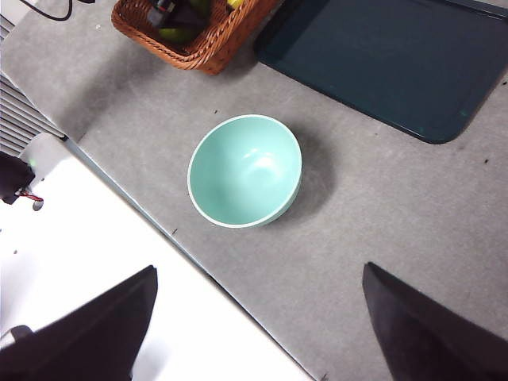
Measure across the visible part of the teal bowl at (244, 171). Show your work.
Physical size ≈ 11.7 cm
Edges: (244, 115), (244, 227)
Apparent size = 227 - 115 = 112 px
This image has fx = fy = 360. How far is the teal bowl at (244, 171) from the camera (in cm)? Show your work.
Depth = focal length · physical size / apparent size = 360 · 11.7 / 112 = 37.6 cm
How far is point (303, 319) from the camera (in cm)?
34.3
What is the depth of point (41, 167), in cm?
52.6
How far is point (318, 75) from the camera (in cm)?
41.8
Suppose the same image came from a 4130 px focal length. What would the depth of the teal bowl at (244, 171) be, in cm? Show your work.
Depth = focal length · physical size / apparent size = 4130 · 11.7 / 112 = 431.4 cm
